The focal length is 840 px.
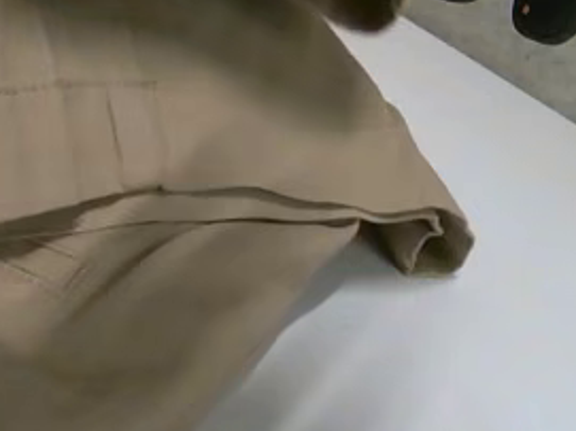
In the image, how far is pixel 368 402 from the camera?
0.43 metres

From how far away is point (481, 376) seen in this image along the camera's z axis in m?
0.47

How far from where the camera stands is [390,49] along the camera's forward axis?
659 millimetres

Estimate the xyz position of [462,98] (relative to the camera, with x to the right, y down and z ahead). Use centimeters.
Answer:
(13.0, -8.8, 65.1)

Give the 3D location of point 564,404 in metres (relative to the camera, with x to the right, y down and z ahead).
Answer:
(0.149, 0.103, 0.469)

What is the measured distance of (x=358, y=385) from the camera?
43.7 cm

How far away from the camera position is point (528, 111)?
675 mm

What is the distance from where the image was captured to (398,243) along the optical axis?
499 millimetres

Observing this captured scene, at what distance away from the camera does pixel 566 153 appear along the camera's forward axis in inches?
25.68

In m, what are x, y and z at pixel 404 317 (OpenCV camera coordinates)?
(0.065, 0.058, 0.480)

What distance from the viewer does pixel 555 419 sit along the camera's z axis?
46.0cm

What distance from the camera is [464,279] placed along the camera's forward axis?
0.52m
